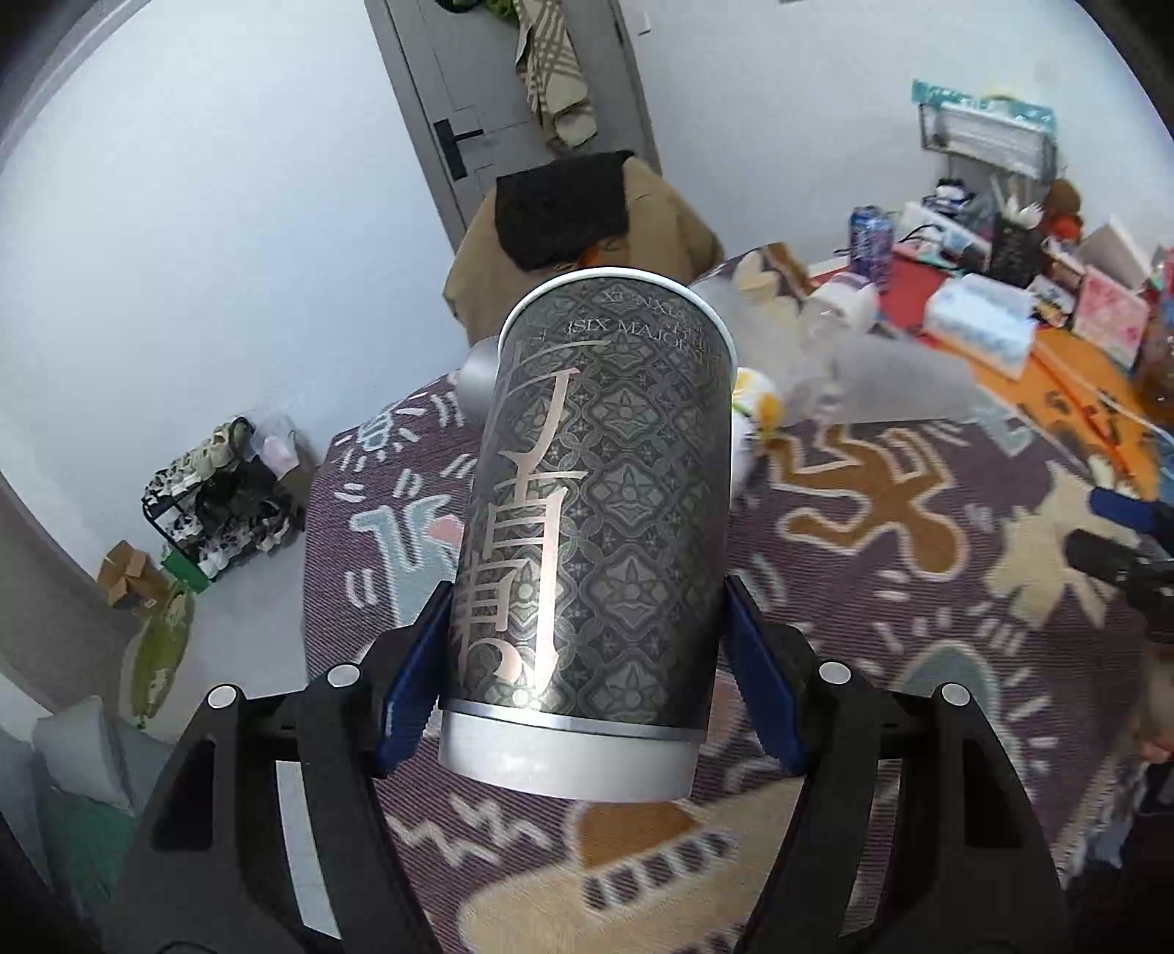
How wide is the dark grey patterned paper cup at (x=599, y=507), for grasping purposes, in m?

approximately 0.067 m

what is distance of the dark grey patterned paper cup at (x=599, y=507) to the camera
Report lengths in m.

approximately 0.099 m

